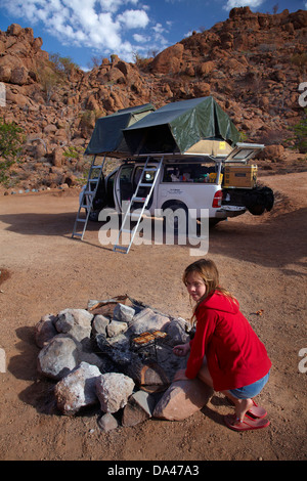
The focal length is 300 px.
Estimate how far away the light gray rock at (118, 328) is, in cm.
323.8
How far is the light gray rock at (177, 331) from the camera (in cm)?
322.9
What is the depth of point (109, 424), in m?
2.314
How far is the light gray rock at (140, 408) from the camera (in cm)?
236.9
